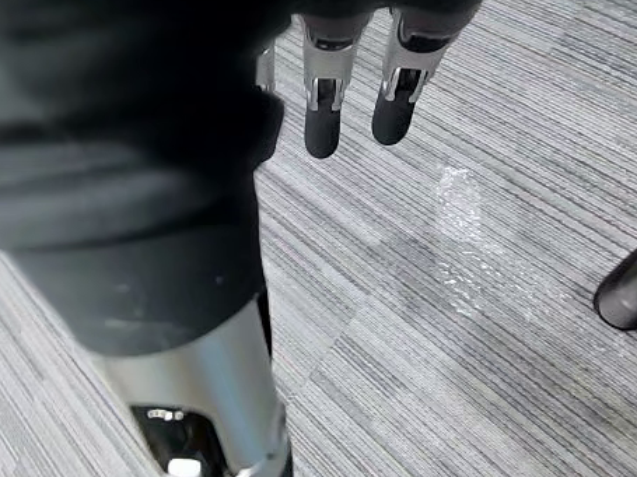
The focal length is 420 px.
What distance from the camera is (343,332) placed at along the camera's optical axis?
58.3cm

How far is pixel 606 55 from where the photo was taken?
50.3 cm

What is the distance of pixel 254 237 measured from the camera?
61 millimetres

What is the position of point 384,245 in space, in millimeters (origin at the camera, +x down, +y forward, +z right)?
(9, 574, 87)

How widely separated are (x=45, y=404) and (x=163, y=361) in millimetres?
939

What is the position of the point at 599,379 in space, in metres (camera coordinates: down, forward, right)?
(0.155, 0.492, 0.308)

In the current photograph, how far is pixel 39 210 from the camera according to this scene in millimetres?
44

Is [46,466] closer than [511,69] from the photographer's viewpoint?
No

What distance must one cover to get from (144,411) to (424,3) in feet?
0.25

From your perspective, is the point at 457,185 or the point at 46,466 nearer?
the point at 457,185

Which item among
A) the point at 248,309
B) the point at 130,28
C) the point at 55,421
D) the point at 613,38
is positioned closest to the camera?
the point at 130,28

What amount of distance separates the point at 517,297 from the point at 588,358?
95 mm

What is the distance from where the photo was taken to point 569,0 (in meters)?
0.52

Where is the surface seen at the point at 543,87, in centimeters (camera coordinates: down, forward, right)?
(-18.3, 52.1, 27.1)

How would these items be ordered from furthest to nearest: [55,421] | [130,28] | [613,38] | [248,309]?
[55,421]
[613,38]
[248,309]
[130,28]

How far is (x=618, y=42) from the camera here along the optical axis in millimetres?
500

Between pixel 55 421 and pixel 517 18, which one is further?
pixel 55 421

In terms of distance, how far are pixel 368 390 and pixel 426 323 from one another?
0.383ft

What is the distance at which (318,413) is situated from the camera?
1.944ft

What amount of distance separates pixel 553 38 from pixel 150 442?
0.61m

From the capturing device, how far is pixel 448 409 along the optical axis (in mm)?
538

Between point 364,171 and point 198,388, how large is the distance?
0.55m

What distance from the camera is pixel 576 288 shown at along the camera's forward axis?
0.50m
